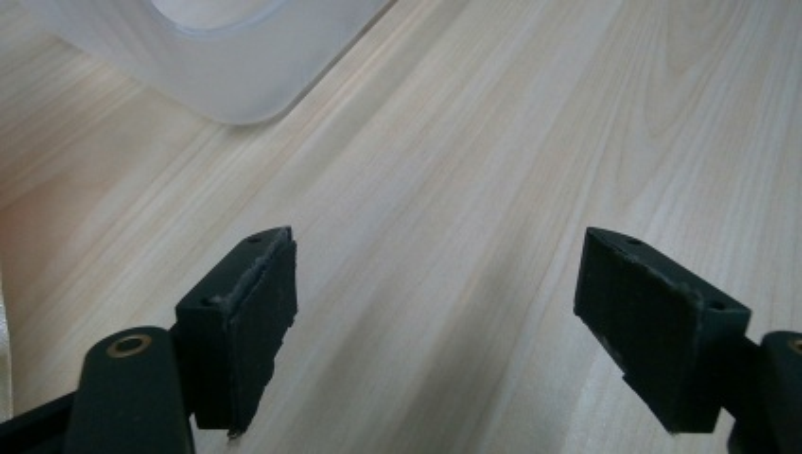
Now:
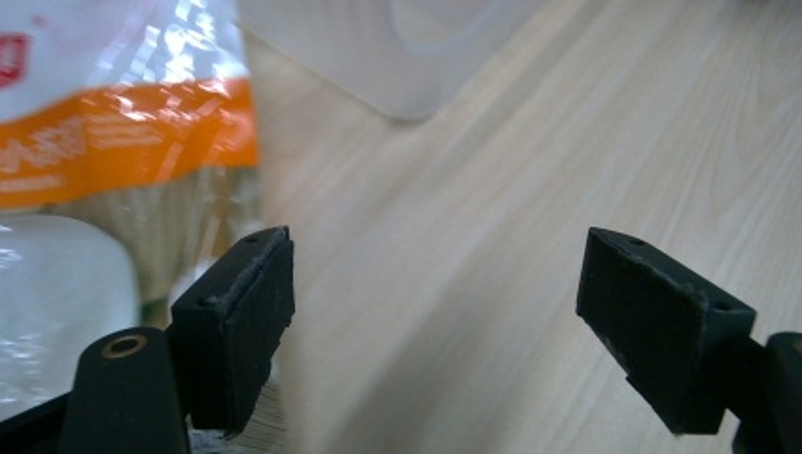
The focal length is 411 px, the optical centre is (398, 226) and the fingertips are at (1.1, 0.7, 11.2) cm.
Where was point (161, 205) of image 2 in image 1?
out of view
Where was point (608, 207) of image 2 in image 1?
[496, 207]
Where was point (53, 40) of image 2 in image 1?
out of view
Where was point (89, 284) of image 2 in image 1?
out of view
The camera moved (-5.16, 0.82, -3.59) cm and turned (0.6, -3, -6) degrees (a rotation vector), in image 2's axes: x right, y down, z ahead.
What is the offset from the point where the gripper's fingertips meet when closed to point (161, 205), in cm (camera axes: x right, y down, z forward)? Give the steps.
Match in image 1: out of view, so can't triangulate
Depth by eye ≈ 14.6 cm
Right of the camera = (x - centre x) × depth / focal length = (161 - 398) × 14.6 / 411 = -8.4 cm
Down from the camera = (y - centre y) × depth / focal length = (205 - 226) × 14.6 / 411 = -0.7 cm
Offset = (right, down, depth) - fingertips = (-8.4, -0.7, 14.6) - (1.1, 0.7, 11.2) = (-9.5, -1.4, 3.4) cm
Between the fingers? no
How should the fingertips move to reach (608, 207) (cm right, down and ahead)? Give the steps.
Match in image 1: (496, 207)
Lens distortion: small
Corrected for the turn = (496, 207) rotated by (-0.6, 3, 6) degrees = (520, 223)
Shift in x = 520 - 608 = -88 px
Pixels from centre = 520 - 398 = 122 px
Depth = (focal length × move right - pixels from centre × move ahead) / shift = (411 × (-5.16) - 122 × (-3.59)) / (-88) = (-2120.76 - (-437.98)) / (-88) = -1682.78 / (-88) = 19.1 cm
Right of the camera = (x - centre x) × depth / focal length = (608 - 398) × 19.1 / 411 = 9.8 cm
Down from the camera = (y - centre y) × depth / focal length = (207 - 226) × 19.1 / 411 = -0.9 cm
Offset = (right, down, depth) - fingertips = (9.8, -0.9, 19.1) - (1.1, 0.7, 11.2) = (8.7, -1.6, 7.9) cm
Between the fingers? no
